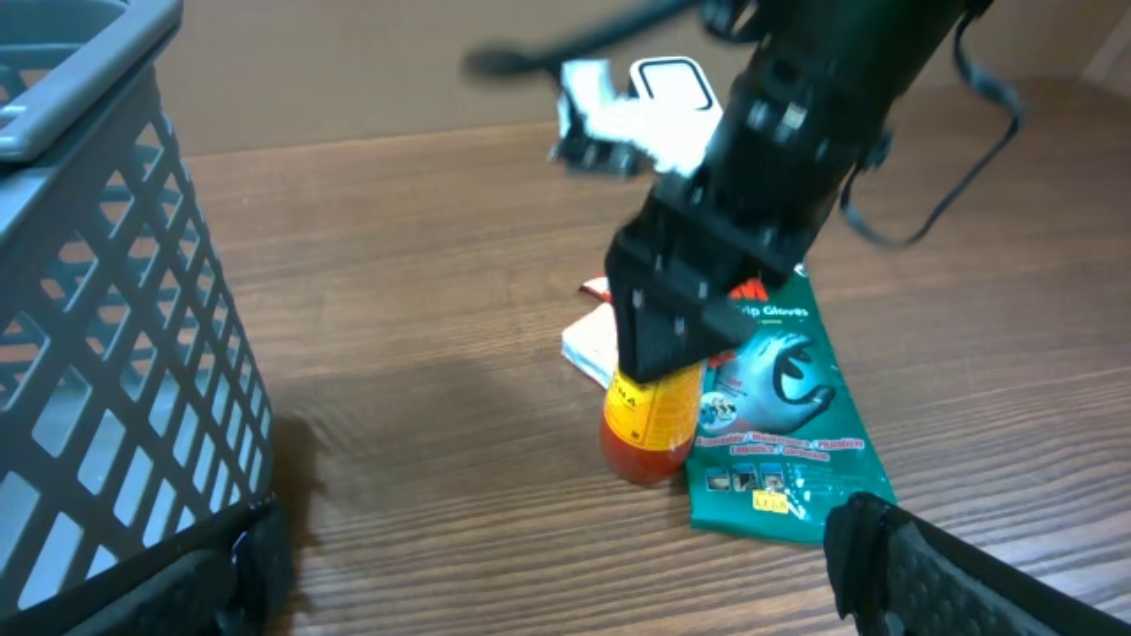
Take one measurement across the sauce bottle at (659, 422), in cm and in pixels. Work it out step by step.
Real size ≈ 5.6 cm
Edges: (603, 415), (696, 427)
Size in the image = √((696 - 603)² + (427 - 415)²) = 94 px
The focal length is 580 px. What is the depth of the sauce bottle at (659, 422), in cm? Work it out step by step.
Depth = focal length × real size / size in the image = 580 × 5.6 / 94 = 34.6 cm
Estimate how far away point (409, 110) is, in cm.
69.7
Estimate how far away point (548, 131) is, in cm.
72.5
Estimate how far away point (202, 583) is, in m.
0.074
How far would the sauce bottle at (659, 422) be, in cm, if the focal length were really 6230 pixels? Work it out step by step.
Depth = focal length × real size / size in the image = 6230 × 5.6 / 94 = 371.1 cm
